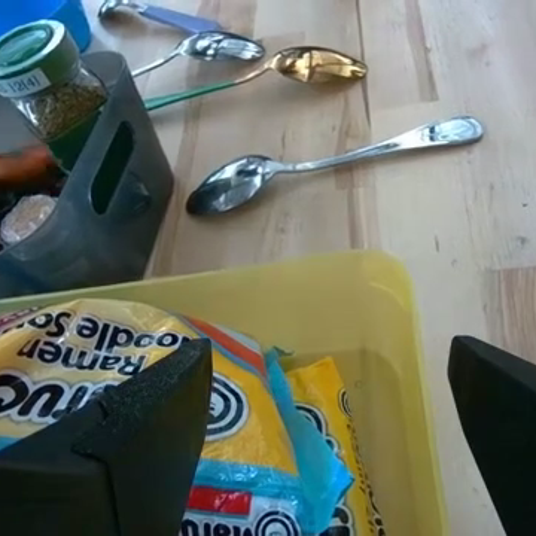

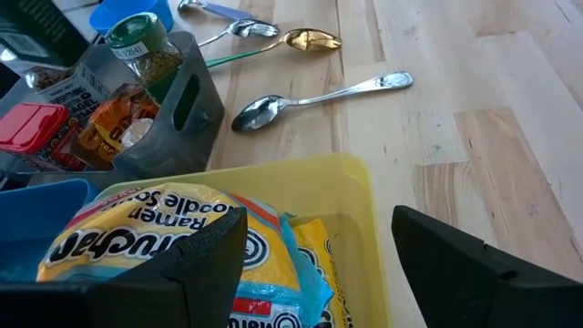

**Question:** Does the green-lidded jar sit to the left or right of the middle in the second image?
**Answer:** left

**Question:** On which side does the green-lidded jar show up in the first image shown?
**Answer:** left

